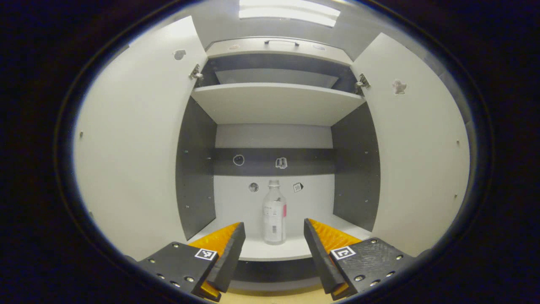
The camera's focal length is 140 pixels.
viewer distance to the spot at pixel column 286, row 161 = 56 cm
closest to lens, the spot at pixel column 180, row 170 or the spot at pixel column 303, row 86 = the spot at pixel column 180, row 170
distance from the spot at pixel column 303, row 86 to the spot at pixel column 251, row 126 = 32 cm
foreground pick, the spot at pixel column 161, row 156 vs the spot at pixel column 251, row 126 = the spot at pixel column 161, row 156
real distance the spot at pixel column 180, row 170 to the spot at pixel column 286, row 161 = 40 cm
